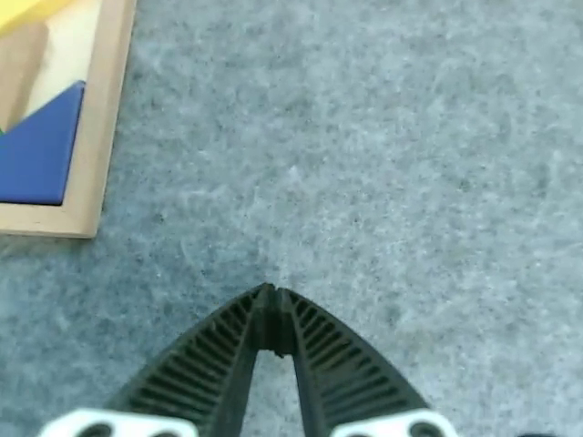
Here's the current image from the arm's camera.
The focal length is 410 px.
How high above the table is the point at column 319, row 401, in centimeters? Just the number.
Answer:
5.7
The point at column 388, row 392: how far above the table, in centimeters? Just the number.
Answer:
5.6
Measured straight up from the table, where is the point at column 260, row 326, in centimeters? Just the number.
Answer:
2.9
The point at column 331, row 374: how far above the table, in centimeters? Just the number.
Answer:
5.1
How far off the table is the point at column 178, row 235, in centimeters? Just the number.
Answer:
0.0
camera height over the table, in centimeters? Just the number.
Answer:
14.6
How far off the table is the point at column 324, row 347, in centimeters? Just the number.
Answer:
4.3
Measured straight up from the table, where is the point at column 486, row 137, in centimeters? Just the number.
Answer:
0.0
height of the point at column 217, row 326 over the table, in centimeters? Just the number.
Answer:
3.8
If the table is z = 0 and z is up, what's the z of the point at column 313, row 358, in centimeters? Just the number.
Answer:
4.6
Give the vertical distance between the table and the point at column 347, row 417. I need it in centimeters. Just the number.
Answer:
6.1
